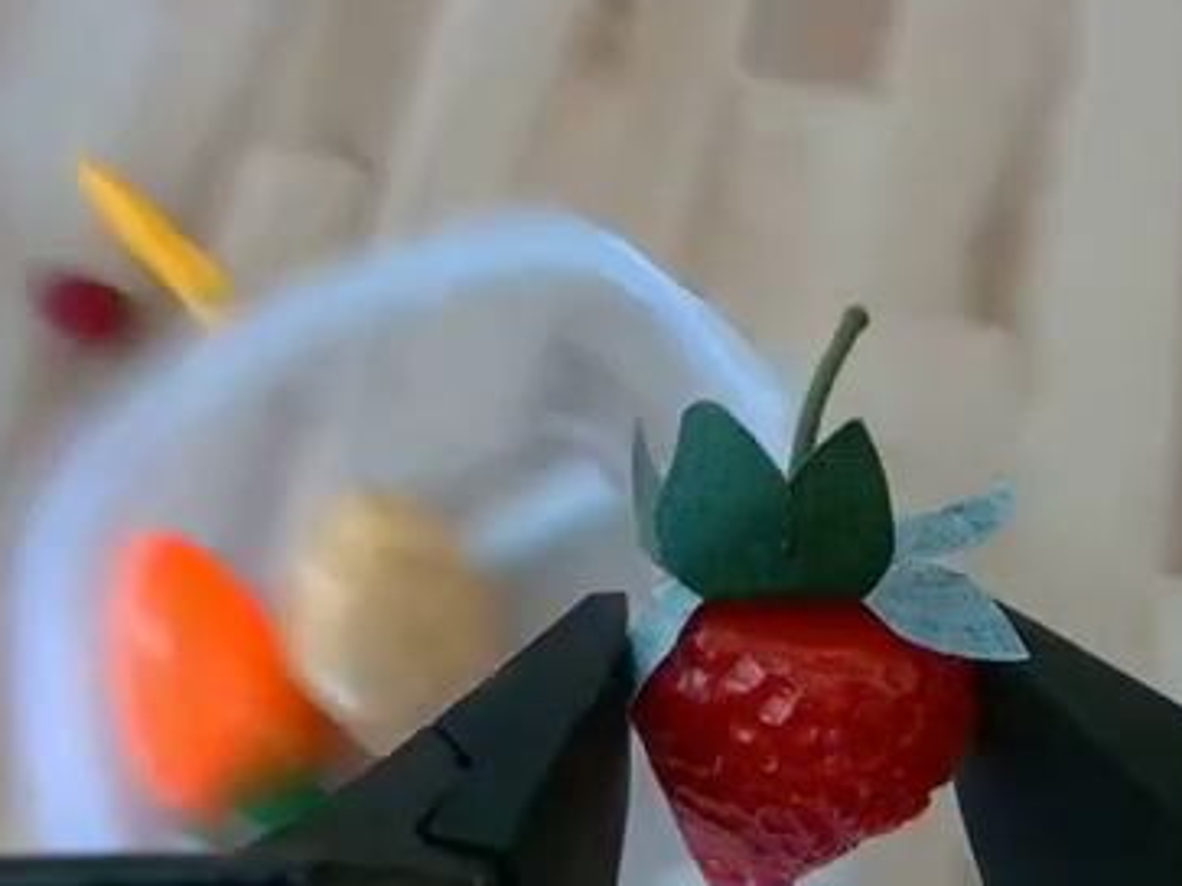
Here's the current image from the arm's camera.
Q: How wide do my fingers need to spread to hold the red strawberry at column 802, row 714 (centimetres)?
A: 2.5 centimetres
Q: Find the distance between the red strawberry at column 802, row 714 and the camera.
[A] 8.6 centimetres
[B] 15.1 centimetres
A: A
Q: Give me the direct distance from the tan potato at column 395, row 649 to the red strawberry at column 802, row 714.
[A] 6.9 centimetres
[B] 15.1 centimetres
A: B
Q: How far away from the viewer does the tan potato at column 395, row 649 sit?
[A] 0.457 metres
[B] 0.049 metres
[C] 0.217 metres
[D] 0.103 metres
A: C
